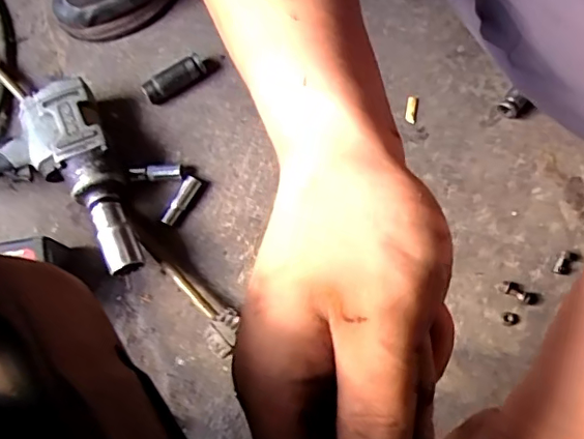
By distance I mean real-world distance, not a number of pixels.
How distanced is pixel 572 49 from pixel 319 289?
0.973 feet

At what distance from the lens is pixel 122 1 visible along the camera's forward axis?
77.4 centimetres

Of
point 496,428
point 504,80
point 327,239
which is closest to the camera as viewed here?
point 327,239

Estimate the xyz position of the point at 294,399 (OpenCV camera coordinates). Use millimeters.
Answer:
(1, 59, 192)

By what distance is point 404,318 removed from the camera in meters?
0.177

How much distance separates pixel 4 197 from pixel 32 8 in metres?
0.317

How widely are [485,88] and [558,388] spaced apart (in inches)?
22.08

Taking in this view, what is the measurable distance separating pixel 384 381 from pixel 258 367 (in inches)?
1.71

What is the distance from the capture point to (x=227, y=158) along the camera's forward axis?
0.706 m

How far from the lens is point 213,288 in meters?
0.664

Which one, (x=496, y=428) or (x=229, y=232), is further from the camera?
(x=229, y=232)

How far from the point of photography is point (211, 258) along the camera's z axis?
0.674 metres

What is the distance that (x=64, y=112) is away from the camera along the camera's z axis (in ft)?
2.258

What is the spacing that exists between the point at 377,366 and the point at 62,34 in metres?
0.809

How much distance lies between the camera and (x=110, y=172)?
667 mm

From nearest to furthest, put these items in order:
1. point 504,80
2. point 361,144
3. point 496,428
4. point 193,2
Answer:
point 361,144 → point 496,428 → point 504,80 → point 193,2

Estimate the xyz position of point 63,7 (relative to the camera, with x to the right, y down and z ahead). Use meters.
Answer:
(-0.301, -0.279, 0.763)

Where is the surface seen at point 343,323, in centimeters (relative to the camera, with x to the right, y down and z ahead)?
(1.6, 3.3, 18.2)

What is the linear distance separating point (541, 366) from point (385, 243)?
131 millimetres

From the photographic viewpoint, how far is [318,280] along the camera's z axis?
0.185 metres

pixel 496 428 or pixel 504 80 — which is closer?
pixel 496 428

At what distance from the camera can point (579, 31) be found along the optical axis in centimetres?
37.1

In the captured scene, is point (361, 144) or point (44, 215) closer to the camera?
point (361, 144)
